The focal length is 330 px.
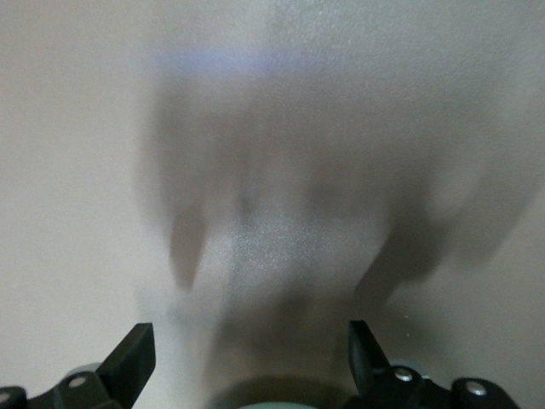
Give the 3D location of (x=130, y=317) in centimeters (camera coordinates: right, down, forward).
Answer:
(-7.9, 6.1, 17.9)

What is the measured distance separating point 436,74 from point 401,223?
57 mm

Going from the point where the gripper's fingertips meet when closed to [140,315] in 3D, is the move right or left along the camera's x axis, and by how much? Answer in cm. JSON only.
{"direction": "left", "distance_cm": 6.2}

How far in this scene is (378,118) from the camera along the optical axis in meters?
0.12

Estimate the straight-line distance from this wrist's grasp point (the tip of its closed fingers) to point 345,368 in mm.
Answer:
55

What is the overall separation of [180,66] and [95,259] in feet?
0.35

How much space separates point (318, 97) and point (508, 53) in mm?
62

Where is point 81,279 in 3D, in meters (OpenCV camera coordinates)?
(-0.102, 0.039, 0.173)

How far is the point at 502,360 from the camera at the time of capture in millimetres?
154

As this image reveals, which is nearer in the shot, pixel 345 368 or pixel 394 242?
pixel 394 242

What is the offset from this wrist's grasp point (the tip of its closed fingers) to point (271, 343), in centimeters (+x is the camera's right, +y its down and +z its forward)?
(0.9, 1.2, 0.8)

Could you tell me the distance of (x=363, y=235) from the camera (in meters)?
0.14

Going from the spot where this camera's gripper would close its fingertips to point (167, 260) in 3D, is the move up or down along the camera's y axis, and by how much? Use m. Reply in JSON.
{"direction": "up", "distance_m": 0.033}

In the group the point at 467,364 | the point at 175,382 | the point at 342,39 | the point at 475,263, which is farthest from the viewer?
the point at 175,382

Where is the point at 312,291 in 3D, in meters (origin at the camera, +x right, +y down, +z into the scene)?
(0.018, 0.040, 0.154)

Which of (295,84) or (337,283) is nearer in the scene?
(295,84)

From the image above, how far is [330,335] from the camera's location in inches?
6.43

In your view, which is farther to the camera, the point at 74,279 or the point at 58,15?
the point at 74,279

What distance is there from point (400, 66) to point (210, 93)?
6.8cm

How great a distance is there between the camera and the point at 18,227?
16.5 cm

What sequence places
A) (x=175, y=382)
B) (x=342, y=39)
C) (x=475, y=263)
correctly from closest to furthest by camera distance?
(x=342, y=39), (x=475, y=263), (x=175, y=382)

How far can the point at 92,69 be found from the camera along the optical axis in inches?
4.97

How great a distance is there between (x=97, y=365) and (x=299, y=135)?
18.5 centimetres

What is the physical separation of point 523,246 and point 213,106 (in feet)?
0.44

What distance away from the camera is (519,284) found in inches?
5.38

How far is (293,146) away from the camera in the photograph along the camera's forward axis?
0.417ft

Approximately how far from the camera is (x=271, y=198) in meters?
0.14
